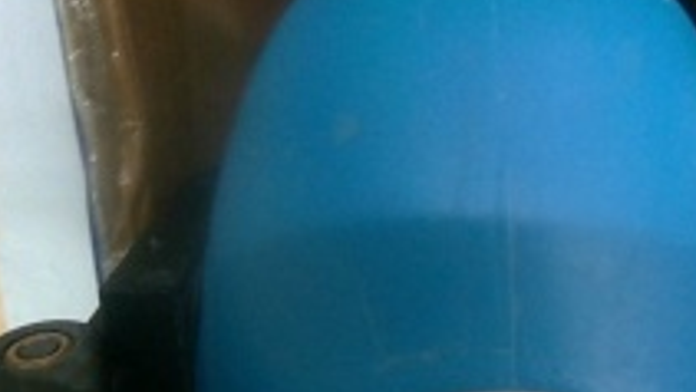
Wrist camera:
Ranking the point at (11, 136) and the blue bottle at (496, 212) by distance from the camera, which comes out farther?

point at (11, 136)

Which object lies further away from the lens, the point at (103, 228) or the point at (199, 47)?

point at (199, 47)

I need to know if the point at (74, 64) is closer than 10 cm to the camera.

Yes

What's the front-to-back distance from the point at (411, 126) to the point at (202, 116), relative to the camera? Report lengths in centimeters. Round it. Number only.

2

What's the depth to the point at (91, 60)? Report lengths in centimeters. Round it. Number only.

8

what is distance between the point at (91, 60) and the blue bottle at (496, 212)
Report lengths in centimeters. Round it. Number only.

5

